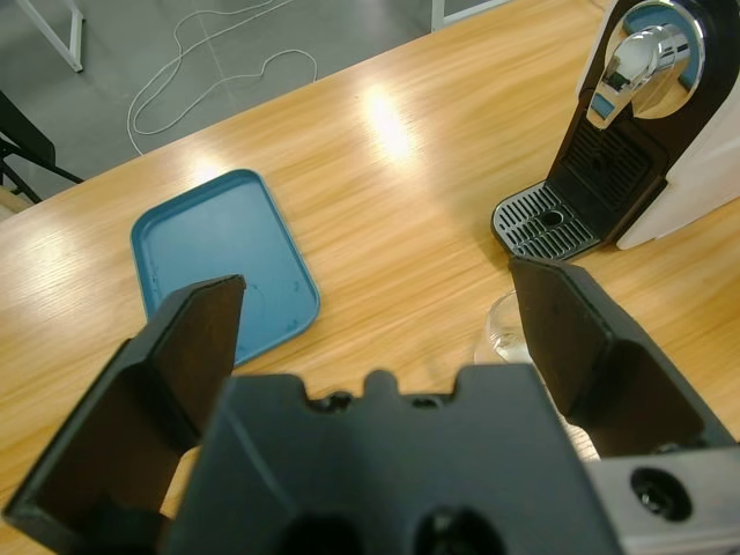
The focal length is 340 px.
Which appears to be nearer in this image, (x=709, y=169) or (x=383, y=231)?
(x=709, y=169)

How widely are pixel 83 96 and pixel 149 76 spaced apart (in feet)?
1.336

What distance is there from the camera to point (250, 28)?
190.0 cm

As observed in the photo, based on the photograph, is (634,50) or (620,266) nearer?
(634,50)

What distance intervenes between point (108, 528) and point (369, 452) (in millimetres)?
48

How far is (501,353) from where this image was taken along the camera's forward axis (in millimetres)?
305

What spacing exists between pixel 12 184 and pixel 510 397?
1608 millimetres

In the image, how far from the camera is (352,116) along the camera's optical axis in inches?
17.88

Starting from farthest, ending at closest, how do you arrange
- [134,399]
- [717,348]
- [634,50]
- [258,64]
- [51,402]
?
1. [258,64]
2. [51,402]
3. [717,348]
4. [634,50]
5. [134,399]

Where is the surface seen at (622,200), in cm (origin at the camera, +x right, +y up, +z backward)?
(19.6, 7.9, -27.3)

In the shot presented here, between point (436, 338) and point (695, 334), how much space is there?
22.3cm

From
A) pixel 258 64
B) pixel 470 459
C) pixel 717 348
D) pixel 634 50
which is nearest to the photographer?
pixel 470 459

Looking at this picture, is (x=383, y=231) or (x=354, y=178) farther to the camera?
(x=354, y=178)

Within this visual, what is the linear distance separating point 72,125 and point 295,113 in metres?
2.102

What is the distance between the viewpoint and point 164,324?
8.1cm

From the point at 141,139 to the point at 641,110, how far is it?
204.7cm

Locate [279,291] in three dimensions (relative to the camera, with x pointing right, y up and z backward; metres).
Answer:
(-0.104, 0.008, -0.361)

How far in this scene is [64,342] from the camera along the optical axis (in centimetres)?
36.9

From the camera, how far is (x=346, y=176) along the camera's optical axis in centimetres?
41.6

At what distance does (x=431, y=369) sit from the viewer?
0.312 metres

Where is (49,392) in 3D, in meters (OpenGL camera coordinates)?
(-0.340, -0.096, -0.348)

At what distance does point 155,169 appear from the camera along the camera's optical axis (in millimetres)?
458

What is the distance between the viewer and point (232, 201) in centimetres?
41.8
